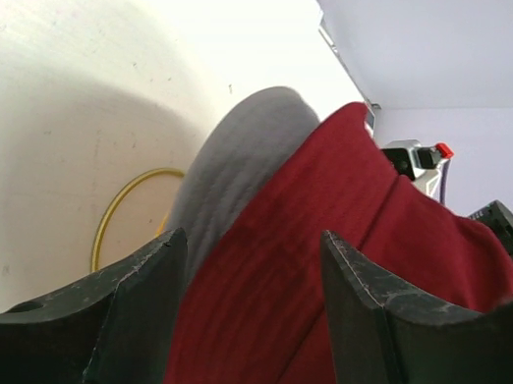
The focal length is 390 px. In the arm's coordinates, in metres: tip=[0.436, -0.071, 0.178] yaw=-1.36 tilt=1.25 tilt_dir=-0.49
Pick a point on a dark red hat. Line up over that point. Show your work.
Dark red hat: at (250, 358)
Where the gripper would land: (16, 214)
Gap right in the picture ≈ 0.016 m
Gap up in the picture ≈ -0.059 m
Picture right, in the arm's axes = (cos(yaw), sin(yaw)) = (cos(-1.36), sin(-1.36)) = (0.209, -0.978)
Picture up, in the arm's axes = (-sin(yaw), cos(yaw)) = (0.978, 0.209)
Move = gap right × picture right + gap up × picture up = 0.016 × (0.209, -0.978) + (-0.059) × (0.978, 0.209) = (-0.054, -0.028) m
New position = tip + move = (0.436, -0.071) + (-0.054, -0.028) = (0.382, -0.099) m
Length of the move = √((-0.054)² + (-0.028)²) = 0.061 m
Lined up before the move (within 0.02 m)? 0.061 ≥ 0.02, so no
